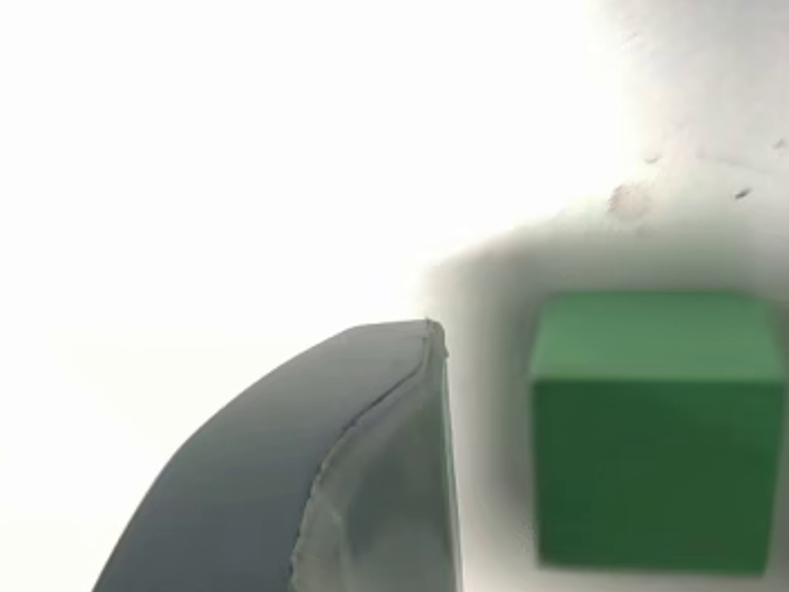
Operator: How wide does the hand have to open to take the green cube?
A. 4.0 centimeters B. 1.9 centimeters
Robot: A
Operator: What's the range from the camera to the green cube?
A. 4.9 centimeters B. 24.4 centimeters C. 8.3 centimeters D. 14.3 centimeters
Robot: D
